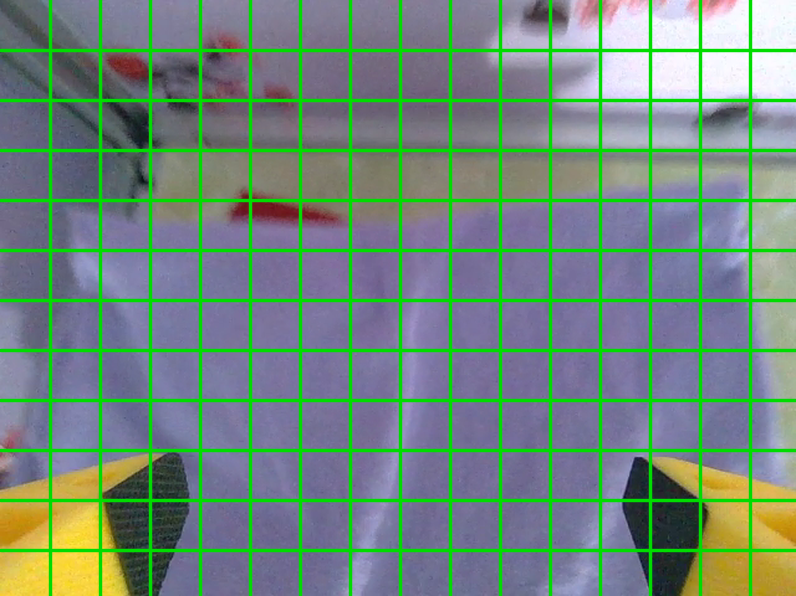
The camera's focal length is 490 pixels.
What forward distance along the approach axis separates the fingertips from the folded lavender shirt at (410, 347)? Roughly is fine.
0.09 m
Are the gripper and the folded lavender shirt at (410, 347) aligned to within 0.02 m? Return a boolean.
false
